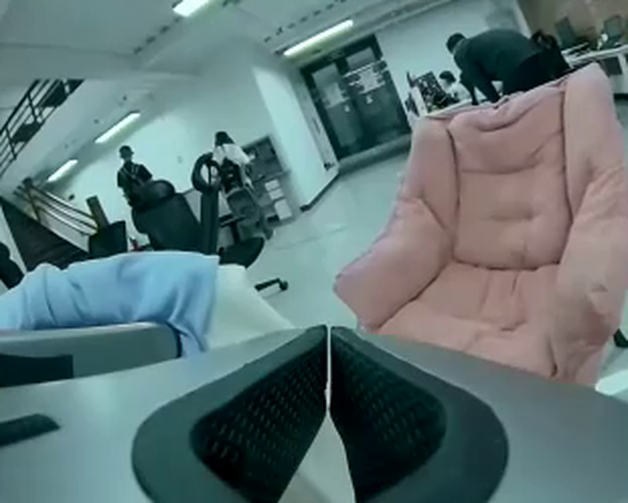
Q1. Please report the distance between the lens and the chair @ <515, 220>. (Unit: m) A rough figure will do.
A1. I'd say 0.77 metres.

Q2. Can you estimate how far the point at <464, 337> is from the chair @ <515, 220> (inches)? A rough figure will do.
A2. Somewhere around 15 inches.

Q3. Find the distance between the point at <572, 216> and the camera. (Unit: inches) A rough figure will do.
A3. It's 24 inches away.

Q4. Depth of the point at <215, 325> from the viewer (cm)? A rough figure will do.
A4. It's about 16 centimetres away.

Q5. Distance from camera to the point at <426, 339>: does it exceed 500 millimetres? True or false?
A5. true

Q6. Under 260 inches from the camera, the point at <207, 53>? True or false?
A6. true

